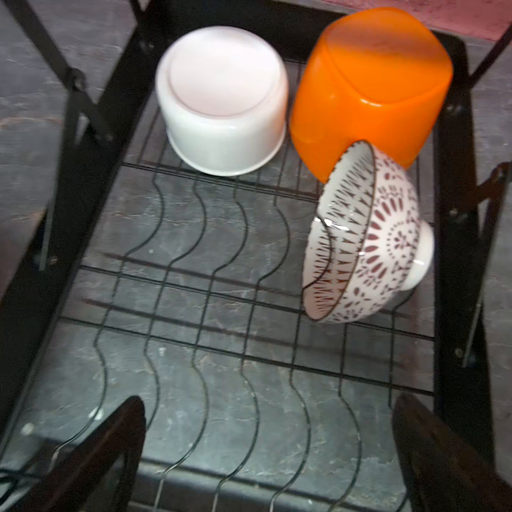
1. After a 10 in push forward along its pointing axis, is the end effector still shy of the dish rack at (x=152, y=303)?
no
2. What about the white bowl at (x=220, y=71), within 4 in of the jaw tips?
no
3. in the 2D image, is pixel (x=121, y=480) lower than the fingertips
yes
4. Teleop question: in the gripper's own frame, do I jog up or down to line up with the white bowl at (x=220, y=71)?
up
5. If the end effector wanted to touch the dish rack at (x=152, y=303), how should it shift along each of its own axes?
3.5 in left / 2.2 in down / 5.1 in forward
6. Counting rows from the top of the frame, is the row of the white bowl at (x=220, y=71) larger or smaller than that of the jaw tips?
smaller
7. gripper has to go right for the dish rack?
no
